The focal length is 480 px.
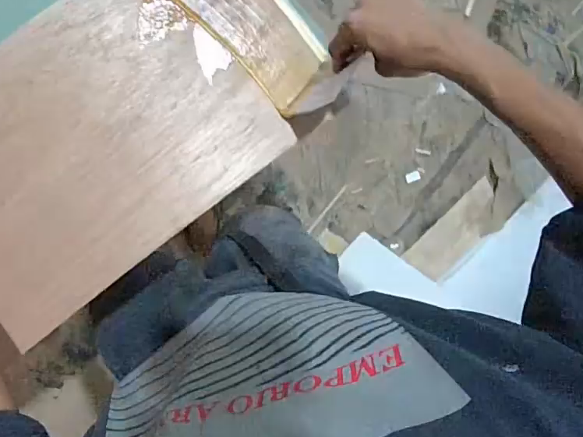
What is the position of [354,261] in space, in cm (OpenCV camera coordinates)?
(17.6, 11.8, 132.4)

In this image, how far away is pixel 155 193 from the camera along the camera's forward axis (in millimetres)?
493

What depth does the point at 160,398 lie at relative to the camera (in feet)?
1.13

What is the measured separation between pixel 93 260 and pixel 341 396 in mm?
324

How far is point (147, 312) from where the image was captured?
700 mm

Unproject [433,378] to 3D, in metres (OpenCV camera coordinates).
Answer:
(0.082, 0.089, 0.253)

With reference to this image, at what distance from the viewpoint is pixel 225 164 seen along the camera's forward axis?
1.685 feet

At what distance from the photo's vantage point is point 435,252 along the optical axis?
5.434ft

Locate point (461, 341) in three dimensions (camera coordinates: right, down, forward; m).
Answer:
(0.105, 0.073, 0.274)

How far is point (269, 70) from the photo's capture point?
51.9 centimetres

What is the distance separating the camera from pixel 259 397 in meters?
0.30

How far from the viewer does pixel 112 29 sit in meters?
0.47

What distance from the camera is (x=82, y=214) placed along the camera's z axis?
47.4 cm
